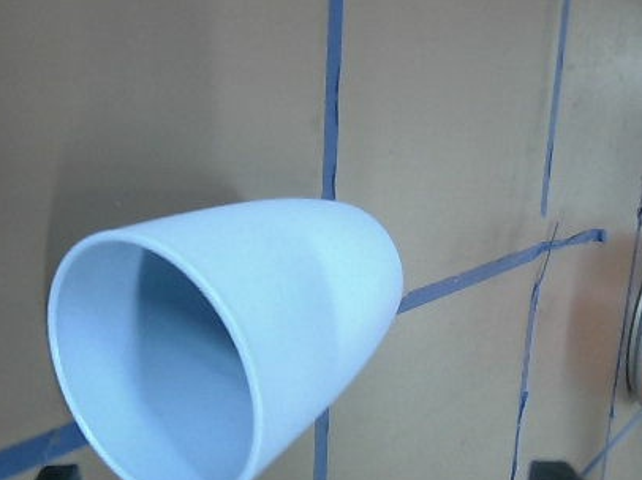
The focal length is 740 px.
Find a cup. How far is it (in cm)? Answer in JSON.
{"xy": [207, 330], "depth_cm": 23.8}
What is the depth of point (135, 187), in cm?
21.1
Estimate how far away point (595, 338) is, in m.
0.68
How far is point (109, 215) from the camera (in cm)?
20.4
